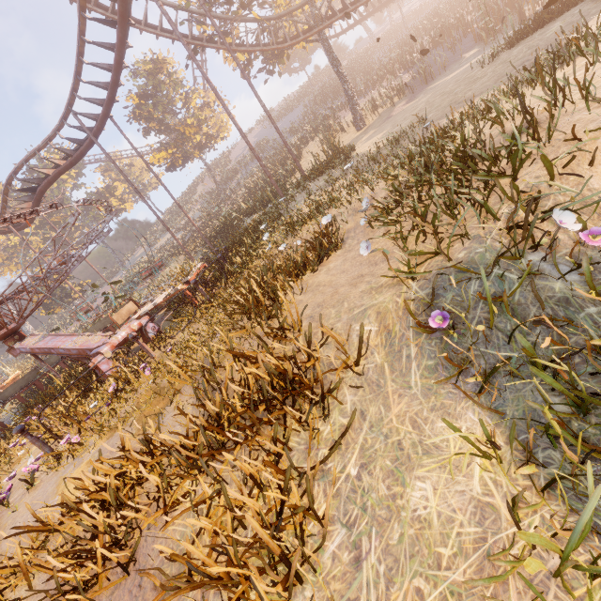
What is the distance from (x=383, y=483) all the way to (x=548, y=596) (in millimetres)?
823

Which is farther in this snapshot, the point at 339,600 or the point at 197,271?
the point at 197,271

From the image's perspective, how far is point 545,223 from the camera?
6.95 ft

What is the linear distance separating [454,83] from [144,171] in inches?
2422

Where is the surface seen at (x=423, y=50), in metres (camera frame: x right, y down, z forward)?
(4.60, -9.32, 11.19)

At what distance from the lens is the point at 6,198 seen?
687 inches

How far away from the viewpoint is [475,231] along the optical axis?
7.86ft

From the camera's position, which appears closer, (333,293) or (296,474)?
(296,474)

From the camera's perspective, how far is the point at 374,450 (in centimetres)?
205

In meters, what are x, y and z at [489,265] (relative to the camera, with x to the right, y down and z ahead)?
(1.30, -0.24, 2.06)

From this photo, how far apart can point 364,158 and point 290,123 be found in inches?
1547

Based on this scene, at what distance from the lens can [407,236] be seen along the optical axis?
10.8 feet

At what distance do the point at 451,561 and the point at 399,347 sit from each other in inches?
53.4

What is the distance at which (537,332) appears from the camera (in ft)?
6.18

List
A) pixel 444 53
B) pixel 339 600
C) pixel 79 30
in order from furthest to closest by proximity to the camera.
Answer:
1. pixel 444 53
2. pixel 79 30
3. pixel 339 600

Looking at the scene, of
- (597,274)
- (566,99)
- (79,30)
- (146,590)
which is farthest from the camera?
(79,30)

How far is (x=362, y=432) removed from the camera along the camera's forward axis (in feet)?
7.29

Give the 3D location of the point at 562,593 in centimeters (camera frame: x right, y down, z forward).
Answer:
(96, 108, 111)

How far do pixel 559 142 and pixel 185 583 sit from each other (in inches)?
163

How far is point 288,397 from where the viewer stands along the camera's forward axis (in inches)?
111

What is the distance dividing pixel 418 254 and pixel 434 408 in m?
1.31

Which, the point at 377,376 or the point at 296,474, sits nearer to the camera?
the point at 296,474

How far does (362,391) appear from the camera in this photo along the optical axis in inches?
97.3
